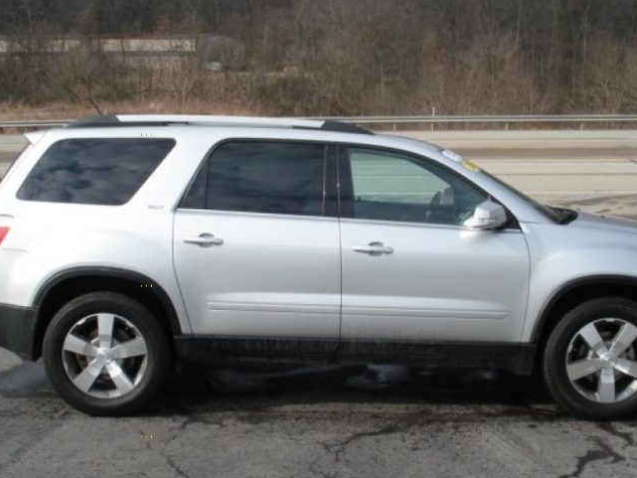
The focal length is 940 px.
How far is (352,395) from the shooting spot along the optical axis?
6.27 metres

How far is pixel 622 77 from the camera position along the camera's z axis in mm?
47426

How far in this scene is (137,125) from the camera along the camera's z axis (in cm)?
608

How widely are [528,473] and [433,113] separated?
39.8m

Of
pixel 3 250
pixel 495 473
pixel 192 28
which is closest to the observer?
pixel 495 473

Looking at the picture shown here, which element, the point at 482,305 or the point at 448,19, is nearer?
the point at 482,305

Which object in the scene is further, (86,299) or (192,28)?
(192,28)

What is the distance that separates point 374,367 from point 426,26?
172ft

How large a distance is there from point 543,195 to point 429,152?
536 inches

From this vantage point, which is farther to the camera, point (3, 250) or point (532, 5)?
point (532, 5)

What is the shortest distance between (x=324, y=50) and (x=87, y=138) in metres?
49.2

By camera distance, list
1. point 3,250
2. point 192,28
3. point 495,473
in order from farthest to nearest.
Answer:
point 192,28, point 3,250, point 495,473

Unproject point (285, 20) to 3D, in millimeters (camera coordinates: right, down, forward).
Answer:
(-1998, -13158, 56349)

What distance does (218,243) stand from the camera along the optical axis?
5615 millimetres

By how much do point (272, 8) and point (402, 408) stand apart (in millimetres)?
53903

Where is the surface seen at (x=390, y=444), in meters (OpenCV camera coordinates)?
(0.41, 1.17, 5.35)

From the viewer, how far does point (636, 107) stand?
45742 millimetres

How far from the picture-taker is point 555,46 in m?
55.8

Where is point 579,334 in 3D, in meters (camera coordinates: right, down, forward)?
(1.59, 0.58, 5.66)

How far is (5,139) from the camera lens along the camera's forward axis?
1406 inches

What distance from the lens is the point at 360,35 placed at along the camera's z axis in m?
54.4

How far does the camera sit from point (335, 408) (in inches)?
237

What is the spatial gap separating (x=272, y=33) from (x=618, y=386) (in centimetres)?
5151
